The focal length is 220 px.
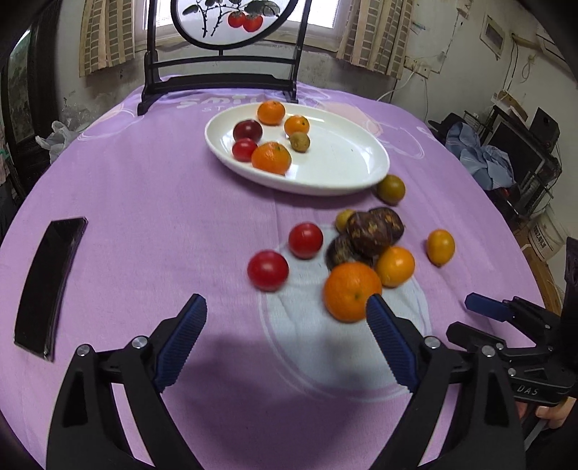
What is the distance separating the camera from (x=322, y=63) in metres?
0.844

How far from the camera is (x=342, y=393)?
0.407ft

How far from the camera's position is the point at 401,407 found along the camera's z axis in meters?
0.116

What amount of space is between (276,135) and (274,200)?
0.149 m

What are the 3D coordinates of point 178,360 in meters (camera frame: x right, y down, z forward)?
(-0.044, 0.050, 0.074)

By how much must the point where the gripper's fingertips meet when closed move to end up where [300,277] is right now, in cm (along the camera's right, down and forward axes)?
(1.2, -0.2, 5.0)

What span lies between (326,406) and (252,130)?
0.293 metres

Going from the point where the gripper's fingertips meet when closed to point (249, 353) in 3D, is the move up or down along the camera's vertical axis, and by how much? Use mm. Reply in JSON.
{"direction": "down", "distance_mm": 44}

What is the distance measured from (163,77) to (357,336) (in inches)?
30.26

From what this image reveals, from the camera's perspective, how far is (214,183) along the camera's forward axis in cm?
23.4

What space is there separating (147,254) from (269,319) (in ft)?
0.390

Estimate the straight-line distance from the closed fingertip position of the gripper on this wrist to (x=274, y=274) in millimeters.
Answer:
28

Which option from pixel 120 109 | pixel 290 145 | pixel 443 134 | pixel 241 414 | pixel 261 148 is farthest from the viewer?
pixel 443 134

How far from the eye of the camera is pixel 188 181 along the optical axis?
0.230m

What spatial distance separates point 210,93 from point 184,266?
1.487 feet

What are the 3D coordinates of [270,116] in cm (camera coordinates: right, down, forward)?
(-2.5, -19.6, 32.0)

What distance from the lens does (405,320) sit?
0.083 metres

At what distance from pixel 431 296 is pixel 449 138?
45.06 inches

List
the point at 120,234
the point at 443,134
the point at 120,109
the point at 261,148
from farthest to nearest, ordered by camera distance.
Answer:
1. the point at 443,134
2. the point at 120,109
3. the point at 261,148
4. the point at 120,234

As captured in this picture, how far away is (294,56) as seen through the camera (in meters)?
0.365

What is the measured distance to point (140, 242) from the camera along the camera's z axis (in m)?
0.173

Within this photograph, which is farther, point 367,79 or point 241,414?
point 367,79

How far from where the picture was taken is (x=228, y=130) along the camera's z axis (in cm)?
29.4

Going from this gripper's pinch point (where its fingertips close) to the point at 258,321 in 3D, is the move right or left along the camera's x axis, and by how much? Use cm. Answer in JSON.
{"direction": "left", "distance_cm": 2.0}

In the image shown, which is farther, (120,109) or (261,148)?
(120,109)

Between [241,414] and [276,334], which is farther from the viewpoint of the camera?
[276,334]

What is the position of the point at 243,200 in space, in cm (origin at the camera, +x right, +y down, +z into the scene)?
(-4.4, -3.9, 22.3)
